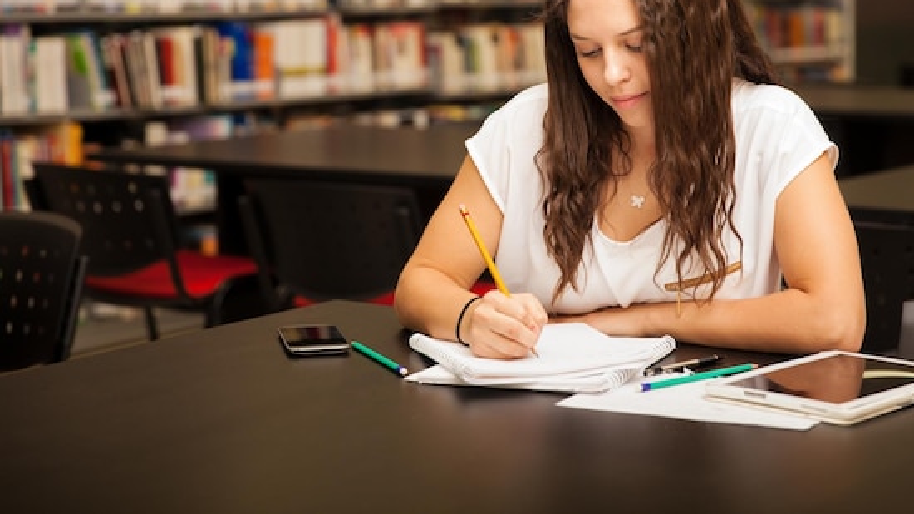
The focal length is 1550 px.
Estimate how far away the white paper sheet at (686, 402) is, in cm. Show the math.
Edges: (567, 397), (818, 422)
Actual size across the view ≈ 24.0 cm
Size in pixels = √((818 − 567)² + (422 − 397)²) = 252 px
Distance from the camera = focal length × actual size / size in pixels = 1550 × 24.0 / 252 = 147.6 cm
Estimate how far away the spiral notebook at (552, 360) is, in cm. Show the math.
Edges: (408, 345), (676, 345)
Actual size across the view ≈ 27.9 cm
Size in pixels = 676 − 408 = 268 px
Distance from the camera = focal length × actual size / size in pixels = 1550 × 27.9 / 268 = 161.4 cm
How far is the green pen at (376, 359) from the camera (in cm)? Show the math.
Edges: (350, 342), (408, 375)
Actual size across the view ≈ 7.3 cm
Size in pixels = √((408 − 350)² + (375 − 342)²) = 67 px
Distance from the camera = focal length × actual size / size in pixels = 1550 × 7.3 / 67 = 168.9 cm
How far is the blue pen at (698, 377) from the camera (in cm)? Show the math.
Edges: (640, 388), (757, 365)
Actual size across the view ≈ 12.1 cm
Size in pixels = √((757 − 640)² + (388 − 365)²) = 119 px
Distance from the camera = focal length × actual size / size in pixels = 1550 × 12.1 / 119 = 157.6 cm
